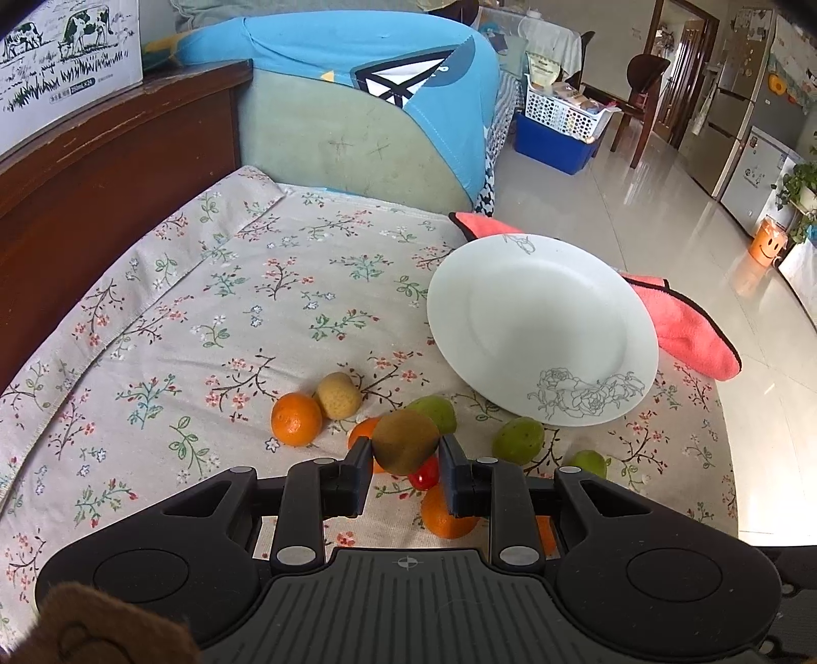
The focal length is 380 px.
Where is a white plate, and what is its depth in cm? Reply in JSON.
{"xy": [537, 324], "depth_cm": 30.7}
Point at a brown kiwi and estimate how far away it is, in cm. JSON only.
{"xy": [404, 436], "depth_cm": 14.1}
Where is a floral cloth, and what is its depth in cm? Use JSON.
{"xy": [259, 291], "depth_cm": 30.5}
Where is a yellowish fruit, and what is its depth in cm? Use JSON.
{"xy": [338, 397], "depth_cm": 22.1}
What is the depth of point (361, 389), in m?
0.251
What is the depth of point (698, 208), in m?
1.766
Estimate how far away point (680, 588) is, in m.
0.043
